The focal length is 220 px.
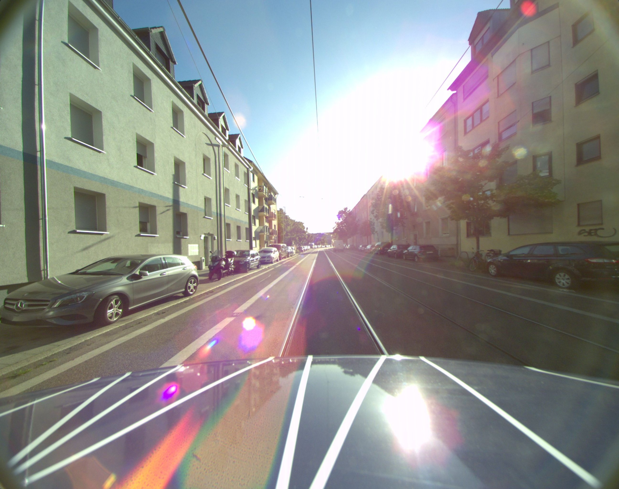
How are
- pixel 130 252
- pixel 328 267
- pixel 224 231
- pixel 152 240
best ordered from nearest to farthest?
pixel 130 252 < pixel 152 240 < pixel 328 267 < pixel 224 231

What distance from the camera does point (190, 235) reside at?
13511 millimetres

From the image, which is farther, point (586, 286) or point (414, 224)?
point (414, 224)

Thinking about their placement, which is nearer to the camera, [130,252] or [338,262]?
[130,252]

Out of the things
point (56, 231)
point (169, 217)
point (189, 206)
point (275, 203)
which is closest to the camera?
point (56, 231)

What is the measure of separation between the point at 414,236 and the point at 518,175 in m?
16.5

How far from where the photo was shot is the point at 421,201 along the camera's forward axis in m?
25.2

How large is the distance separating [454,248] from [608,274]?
542 inches

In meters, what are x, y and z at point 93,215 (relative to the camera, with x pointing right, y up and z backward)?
(-8.16, 1.18, -8.15)

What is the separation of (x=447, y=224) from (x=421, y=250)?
517cm

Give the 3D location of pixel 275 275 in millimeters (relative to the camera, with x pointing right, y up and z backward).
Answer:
(-2124, -1711, -12987)

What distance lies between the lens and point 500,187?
504 inches

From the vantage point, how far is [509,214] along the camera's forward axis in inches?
439

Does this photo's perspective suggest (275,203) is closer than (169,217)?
No

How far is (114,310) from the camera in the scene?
4.76m

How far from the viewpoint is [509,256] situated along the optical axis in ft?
29.4

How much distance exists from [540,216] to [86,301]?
60.2 ft

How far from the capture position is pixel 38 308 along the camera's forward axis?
387 cm

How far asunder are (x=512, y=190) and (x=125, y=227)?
17.7m

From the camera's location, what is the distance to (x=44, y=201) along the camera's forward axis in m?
6.43

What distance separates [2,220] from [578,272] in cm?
1595

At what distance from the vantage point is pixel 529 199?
32.8 ft

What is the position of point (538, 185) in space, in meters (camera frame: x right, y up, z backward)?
(9.95, 2.69, -9.50)
